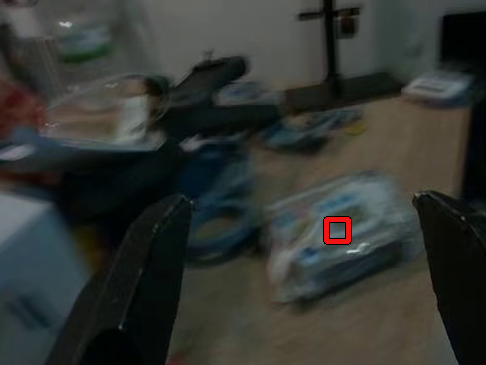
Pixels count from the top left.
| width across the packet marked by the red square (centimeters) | 7.1 |
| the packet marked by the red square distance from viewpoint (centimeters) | 28.0 |
